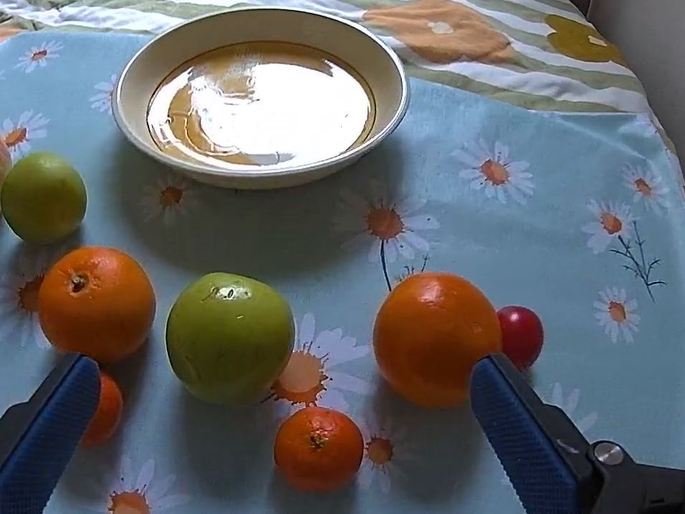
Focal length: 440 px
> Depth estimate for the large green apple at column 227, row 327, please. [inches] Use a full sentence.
The large green apple at column 227, row 327 is at a depth of 6.4 inches.
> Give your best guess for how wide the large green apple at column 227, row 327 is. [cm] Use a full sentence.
The true width of the large green apple at column 227, row 327 is 5.1 centimeters.
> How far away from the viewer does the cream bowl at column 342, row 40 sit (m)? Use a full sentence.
The range from the camera to the cream bowl at column 342, row 40 is 0.325 meters.
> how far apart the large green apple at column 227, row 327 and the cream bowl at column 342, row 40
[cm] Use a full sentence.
The vector from the large green apple at column 227, row 327 to the cream bowl at column 342, row 40 has a length of 25.9 centimeters.
